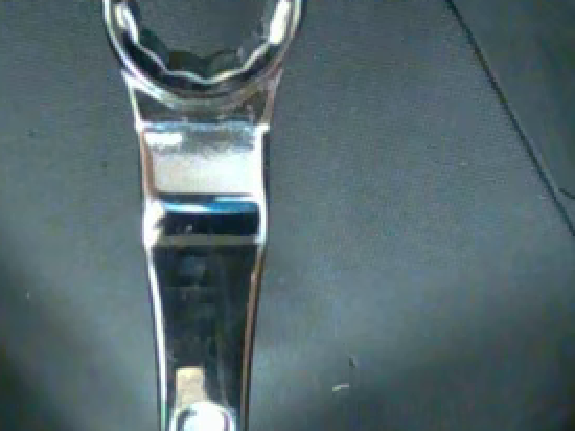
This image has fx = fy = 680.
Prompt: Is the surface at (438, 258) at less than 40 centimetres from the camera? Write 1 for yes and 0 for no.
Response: 1

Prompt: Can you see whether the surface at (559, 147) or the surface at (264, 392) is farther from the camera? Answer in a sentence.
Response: Comparing the surface at (559, 147) with the surface at (264, 392), the object at greater depth is the surface at (264, 392).

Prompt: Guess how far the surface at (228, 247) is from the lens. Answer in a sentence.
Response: The camera's distance to the surface at (228, 247) comes out to 7.5 centimetres.

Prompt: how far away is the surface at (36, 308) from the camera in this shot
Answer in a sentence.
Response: The scene depth at the surface at (36, 308) is 17.0 centimetres.

